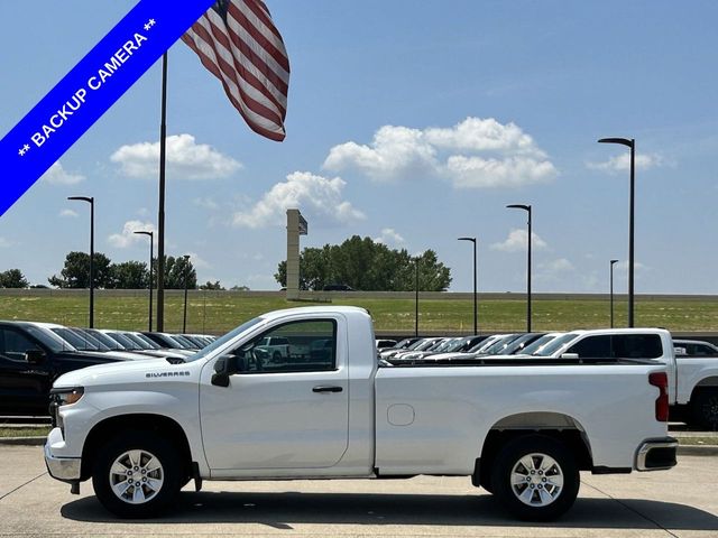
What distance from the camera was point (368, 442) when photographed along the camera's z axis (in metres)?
9.36

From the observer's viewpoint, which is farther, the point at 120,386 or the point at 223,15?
the point at 223,15

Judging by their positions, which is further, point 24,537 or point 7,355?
point 7,355

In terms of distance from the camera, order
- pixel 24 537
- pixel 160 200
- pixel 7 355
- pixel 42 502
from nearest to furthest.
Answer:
pixel 24 537 < pixel 42 502 < pixel 7 355 < pixel 160 200

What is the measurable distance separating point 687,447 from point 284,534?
7958 mm

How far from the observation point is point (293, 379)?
941 cm

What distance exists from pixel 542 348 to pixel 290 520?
11.3 meters

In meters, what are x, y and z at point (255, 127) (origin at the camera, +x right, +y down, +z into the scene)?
(-1.77, -2.42, 18.27)

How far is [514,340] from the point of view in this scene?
24.5m

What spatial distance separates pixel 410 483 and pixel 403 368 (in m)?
2.59

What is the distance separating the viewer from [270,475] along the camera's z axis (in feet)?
30.7

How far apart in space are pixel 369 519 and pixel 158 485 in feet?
6.17

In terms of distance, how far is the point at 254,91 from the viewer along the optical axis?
61.8 ft

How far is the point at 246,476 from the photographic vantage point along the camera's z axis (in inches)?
369

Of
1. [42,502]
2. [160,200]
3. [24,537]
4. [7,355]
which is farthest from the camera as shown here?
[160,200]

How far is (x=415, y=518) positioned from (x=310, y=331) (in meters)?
1.94

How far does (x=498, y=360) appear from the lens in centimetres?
987

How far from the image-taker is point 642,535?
8969 millimetres

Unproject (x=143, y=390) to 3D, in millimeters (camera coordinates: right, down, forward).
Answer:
(-1878, 1059, 9328)

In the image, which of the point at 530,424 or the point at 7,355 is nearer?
the point at 530,424

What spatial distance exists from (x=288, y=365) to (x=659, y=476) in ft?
17.7

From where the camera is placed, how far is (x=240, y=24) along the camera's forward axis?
60.7 ft

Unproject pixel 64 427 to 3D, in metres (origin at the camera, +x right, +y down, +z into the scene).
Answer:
(-2.58, 1.39, 9.41)
